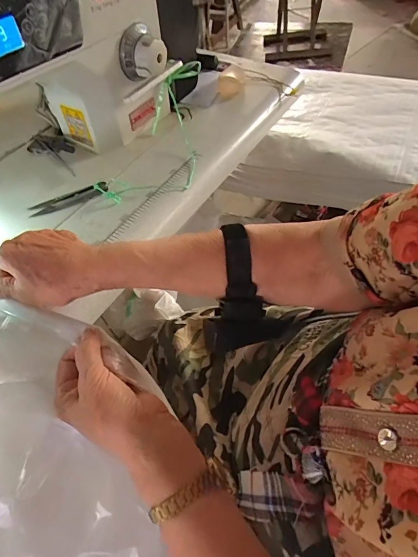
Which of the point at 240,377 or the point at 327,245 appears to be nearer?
the point at 327,245

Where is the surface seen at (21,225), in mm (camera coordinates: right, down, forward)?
(-227, -64, 434)

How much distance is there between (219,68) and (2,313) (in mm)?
522

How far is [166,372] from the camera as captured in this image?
1.936ft

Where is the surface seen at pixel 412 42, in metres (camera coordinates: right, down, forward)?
(0.721, -0.834, 1.272)

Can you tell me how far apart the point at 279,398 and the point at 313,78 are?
828mm

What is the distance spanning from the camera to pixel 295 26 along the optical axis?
4.235ft

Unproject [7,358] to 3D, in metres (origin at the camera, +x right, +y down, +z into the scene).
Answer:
(-0.174, 0.069, 0.311)

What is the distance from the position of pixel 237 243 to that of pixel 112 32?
30.8 centimetres

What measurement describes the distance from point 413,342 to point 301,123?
0.683m

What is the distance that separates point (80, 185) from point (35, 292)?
20.5cm

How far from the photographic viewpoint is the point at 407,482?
21.1 cm

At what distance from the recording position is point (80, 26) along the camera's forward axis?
0.382 meters

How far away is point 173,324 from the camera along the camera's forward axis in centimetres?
59.5

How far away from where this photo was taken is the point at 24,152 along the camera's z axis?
513 mm

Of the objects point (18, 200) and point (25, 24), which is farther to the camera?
point (18, 200)

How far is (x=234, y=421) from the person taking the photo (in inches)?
18.04

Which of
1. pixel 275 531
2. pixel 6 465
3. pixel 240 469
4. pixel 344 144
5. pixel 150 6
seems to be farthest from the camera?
pixel 344 144

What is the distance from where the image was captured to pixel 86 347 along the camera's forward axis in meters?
0.295

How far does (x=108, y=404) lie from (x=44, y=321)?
0.115 m

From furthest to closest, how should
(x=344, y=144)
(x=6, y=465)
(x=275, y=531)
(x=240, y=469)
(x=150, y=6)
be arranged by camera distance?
(x=344, y=144), (x=150, y=6), (x=240, y=469), (x=275, y=531), (x=6, y=465)

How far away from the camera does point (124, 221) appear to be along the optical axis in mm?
428
